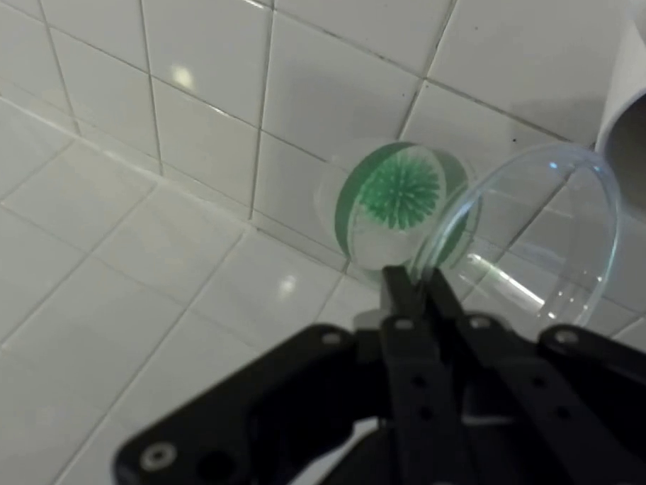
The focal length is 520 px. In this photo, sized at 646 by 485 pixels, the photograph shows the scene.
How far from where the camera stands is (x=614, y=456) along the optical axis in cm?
7.6

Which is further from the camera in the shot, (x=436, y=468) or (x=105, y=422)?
(x=105, y=422)

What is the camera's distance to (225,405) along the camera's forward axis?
0.319 feet

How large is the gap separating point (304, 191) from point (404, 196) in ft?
0.957

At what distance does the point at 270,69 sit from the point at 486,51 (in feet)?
0.531

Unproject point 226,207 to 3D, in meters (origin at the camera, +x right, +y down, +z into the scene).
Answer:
(-0.105, -0.038, 0.562)

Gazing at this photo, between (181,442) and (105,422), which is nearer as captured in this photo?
(181,442)

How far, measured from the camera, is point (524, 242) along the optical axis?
1.312 ft

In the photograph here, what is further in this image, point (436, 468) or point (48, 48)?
point (48, 48)

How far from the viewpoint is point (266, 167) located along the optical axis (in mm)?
481

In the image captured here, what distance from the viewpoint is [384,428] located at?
0.312 feet

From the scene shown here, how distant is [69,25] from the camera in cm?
46.1

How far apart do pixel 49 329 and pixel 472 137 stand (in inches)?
15.63

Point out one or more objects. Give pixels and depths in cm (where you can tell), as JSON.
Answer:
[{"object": "green spiky ball", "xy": [401, 189], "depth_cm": 19.5}, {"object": "tilted clear glass", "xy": [477, 214]}]

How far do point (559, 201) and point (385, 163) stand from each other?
0.714ft

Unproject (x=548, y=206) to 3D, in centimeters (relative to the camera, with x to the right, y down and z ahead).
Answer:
(16.0, -2.5, 37.0)

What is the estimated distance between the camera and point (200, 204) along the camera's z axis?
572mm

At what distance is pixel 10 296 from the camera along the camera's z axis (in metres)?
0.480
